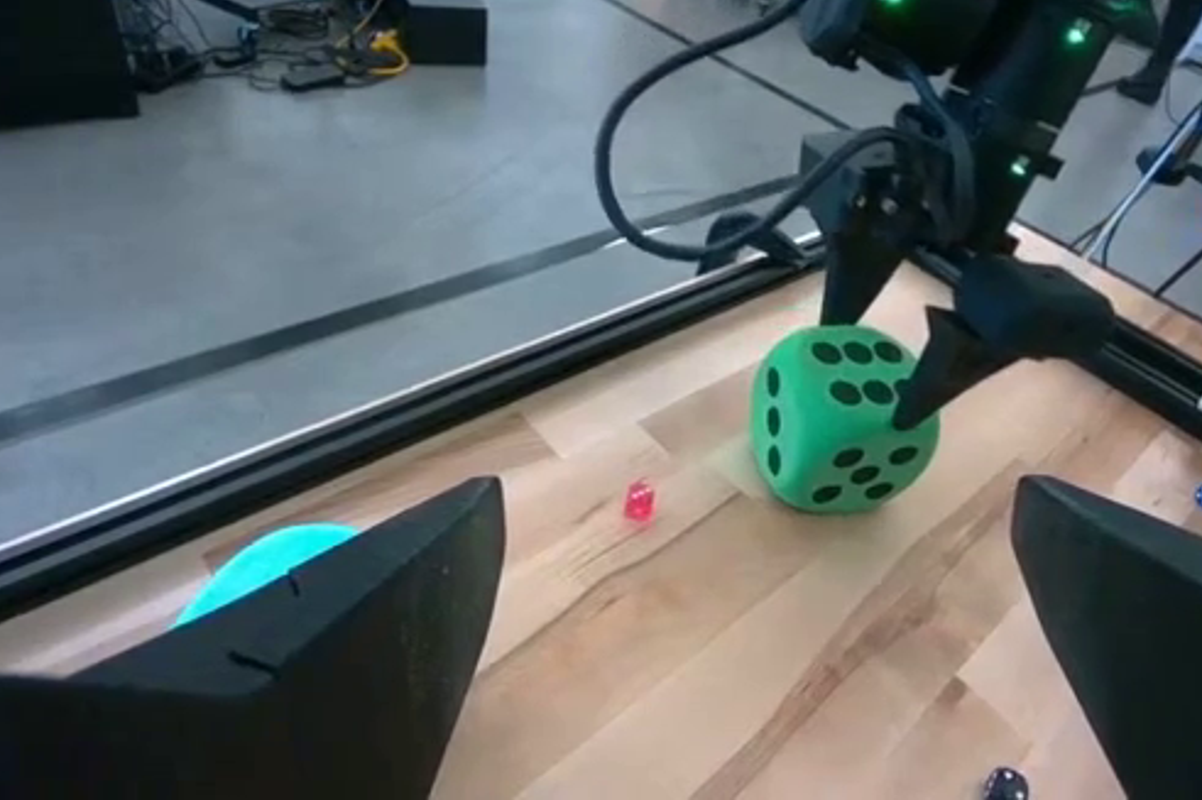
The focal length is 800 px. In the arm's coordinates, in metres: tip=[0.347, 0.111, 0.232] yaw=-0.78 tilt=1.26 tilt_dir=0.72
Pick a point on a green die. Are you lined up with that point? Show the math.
Green die: at (840, 458)
Where the gripper would land, going straight down: below the image
Gap right in the image ≈ 0.106 m
Gap up in the image ≈ 0.219 m
Image right, in the arm's axes = (cos(yaw), sin(yaw)) = (cos(-0.78), sin(-0.78)) = (0.711, -0.703)
Image up, in the arm's axes = (-sin(yaw), cos(yaw)) = (0.703, 0.711)
Move = gap right * image right + gap up * image up = 0.106 * (0.711, -0.703) + 0.219 * (0.703, 0.711) = (0.229, 0.081) m
New position = tip + move = (0.347, 0.111) + (0.229, 0.081) = (0.576, 0.192) m
Distance to move = sqrt(0.229^2 + 0.081^2) = 0.243 m
Lined up (within 0.02 m)? 0.243 >= 0.02, so no
